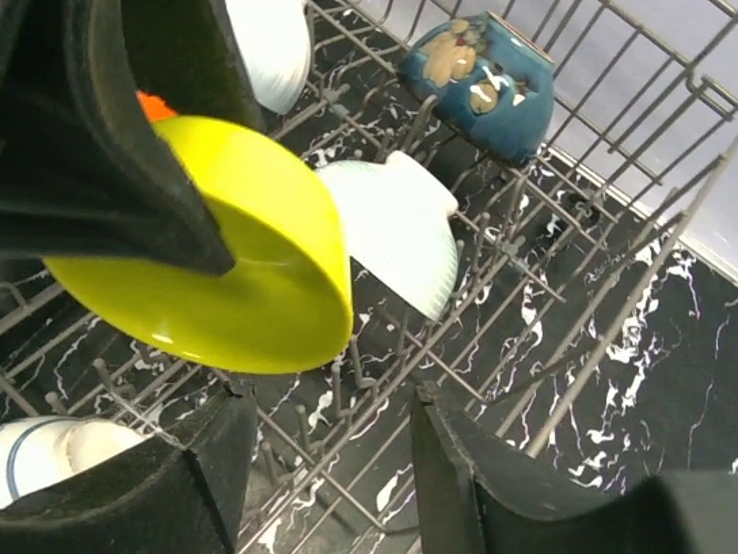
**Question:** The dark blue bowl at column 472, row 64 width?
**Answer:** About 4.2 inches.

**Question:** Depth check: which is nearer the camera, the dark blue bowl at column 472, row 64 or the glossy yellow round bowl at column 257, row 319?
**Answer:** The glossy yellow round bowl.

